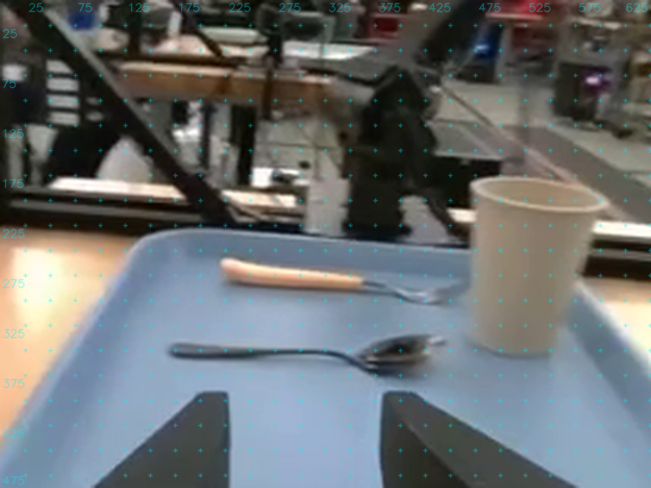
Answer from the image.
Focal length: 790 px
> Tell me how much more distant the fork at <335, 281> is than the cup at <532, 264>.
10.9 centimetres
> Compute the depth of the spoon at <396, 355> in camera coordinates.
50.8 centimetres
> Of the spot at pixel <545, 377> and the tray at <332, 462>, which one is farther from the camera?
the spot at pixel <545, 377>
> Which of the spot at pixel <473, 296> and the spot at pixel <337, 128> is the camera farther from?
the spot at pixel <337, 128>
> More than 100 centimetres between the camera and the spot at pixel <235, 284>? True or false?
false
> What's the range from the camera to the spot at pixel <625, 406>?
47.4 centimetres
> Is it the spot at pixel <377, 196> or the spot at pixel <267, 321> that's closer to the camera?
the spot at pixel <267, 321>
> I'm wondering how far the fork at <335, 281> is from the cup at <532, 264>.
16.2 centimetres
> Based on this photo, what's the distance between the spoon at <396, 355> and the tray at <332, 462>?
12.6 centimetres
